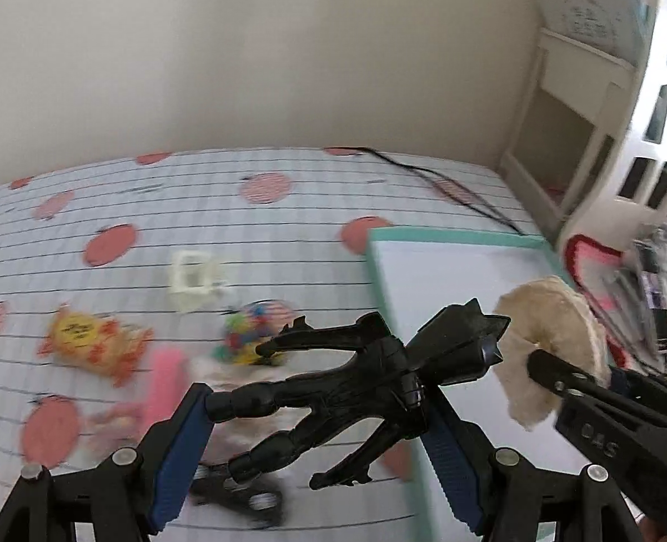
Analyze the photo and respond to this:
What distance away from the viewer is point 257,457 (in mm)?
96

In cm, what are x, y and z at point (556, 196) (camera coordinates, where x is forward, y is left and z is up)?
(52.0, -41.0, 14.4)

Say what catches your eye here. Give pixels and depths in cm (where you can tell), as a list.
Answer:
- yellow snack packet (95,347): 21.2 cm
- colourful small toy (253,336)

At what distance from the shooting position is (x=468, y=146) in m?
0.601

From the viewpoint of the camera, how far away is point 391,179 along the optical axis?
18.06 inches

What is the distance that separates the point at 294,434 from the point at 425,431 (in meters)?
0.043

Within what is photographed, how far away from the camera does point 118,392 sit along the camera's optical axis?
0.702 ft

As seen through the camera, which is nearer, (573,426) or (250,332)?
(573,426)

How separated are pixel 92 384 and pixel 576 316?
345 mm

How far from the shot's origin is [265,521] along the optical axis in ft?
0.536

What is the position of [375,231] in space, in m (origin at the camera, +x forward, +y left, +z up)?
(0.330, -0.041, 0.039)

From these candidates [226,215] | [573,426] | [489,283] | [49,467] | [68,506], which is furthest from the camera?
[226,215]

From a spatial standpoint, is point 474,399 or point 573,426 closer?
point 573,426

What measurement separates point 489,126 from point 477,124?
0.027 metres

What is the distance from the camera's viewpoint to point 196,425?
0.093 m

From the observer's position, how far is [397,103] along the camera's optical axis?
1.759 feet

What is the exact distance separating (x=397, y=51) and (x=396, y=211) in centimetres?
29.5

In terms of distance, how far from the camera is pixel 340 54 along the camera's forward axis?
467 mm
